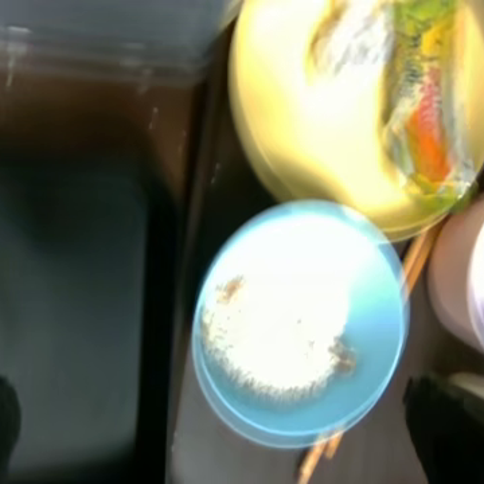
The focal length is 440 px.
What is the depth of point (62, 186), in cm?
22.8
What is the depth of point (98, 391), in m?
0.238
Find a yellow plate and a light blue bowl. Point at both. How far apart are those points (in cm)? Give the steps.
Yellow plate: at (305, 113), depth ≈ 26.8 cm
Light blue bowl: at (308, 234), depth ≈ 24.0 cm
Gap in the image plane ≈ 7.5 cm
Depth gap = 26.8 - 24.0 = 2.8 cm
Total distance = sqrt(gap in the image plane^2 + depth gap^2) = sqrt(7.5^2 + 2.8^2) = 8.0 cm
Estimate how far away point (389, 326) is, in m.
0.247
